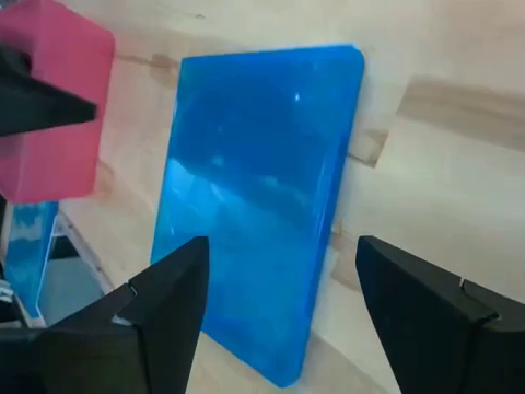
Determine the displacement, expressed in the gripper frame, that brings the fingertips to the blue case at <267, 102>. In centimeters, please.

0.5 left / 3.3 up / 11.7 forward

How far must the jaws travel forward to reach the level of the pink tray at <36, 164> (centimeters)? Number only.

21.0

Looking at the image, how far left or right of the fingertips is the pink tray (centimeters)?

20.9 left

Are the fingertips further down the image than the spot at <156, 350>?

no

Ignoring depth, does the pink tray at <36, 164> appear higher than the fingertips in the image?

yes

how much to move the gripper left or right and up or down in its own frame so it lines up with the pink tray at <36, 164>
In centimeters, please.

20.9 left / 3.1 down

